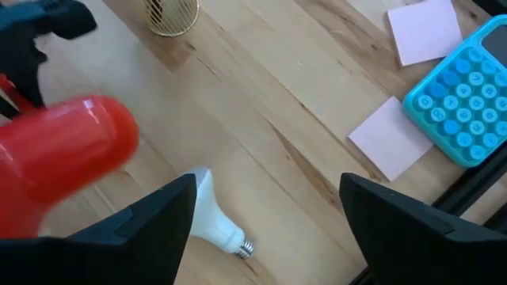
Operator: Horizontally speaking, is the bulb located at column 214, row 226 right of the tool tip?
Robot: no
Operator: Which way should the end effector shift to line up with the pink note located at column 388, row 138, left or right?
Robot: Right, I think.
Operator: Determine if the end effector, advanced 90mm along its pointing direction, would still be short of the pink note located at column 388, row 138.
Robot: yes
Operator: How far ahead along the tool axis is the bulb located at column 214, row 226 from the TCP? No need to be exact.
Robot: 14cm more.
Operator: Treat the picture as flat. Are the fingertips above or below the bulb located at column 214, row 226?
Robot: The fingertips appear above the bulb located at column 214, row 226 in the picture.
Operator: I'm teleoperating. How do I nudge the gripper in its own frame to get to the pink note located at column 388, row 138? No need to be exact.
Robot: Shift 16cm to the right, 5cm down and 20cm forward.
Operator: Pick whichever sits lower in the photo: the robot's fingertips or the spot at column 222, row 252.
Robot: The spot at column 222, row 252 is lower in the photo.
